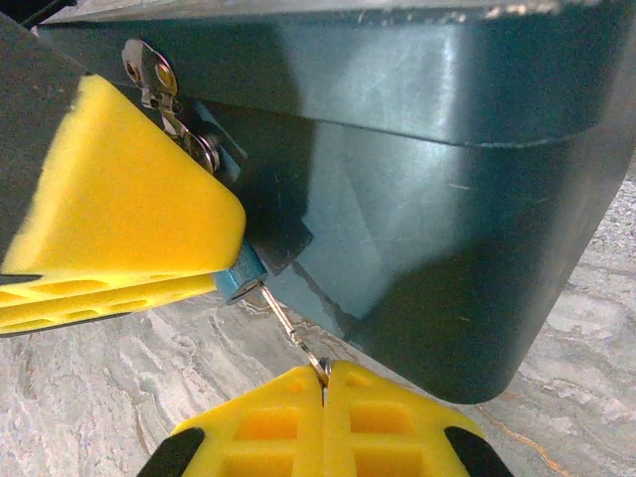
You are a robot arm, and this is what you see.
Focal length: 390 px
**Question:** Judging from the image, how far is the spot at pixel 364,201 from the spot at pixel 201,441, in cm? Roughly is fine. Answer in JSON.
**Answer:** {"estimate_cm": 5}

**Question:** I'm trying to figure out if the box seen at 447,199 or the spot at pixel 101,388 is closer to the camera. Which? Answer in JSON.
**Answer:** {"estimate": "box seen at 447,199"}

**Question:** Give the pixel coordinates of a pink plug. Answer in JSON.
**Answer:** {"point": null}

